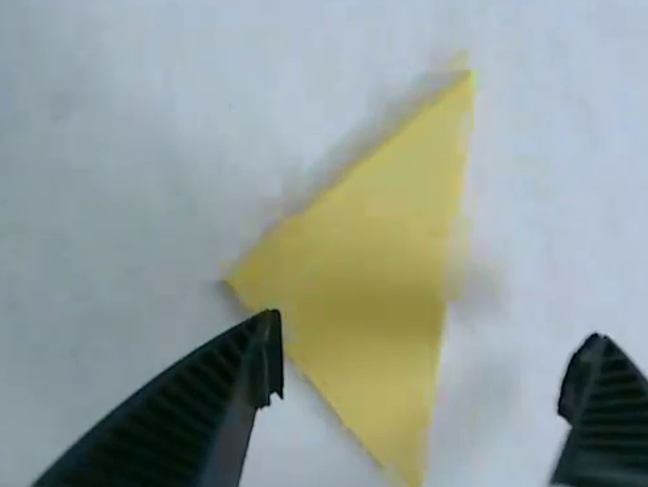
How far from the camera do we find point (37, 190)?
144 mm

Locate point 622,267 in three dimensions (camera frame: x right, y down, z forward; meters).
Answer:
(0.073, 0.006, 0.152)

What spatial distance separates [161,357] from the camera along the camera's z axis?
0.509 ft

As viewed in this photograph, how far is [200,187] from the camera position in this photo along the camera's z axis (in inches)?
5.61

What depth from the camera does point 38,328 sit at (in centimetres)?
15.5

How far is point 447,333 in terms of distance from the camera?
0.506 ft

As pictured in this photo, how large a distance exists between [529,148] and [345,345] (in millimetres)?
66

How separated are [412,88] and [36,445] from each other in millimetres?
137

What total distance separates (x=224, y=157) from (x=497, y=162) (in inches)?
2.57

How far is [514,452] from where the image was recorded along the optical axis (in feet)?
0.52

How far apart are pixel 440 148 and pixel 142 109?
7.1cm

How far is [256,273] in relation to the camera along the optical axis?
14.9cm

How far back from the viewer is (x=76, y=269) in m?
0.15

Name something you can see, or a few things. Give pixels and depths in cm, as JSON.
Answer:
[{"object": "yellow triangle", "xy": [375, 279], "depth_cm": 14.9}]

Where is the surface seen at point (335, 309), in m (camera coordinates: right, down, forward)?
(0.003, 0.017, 0.151)
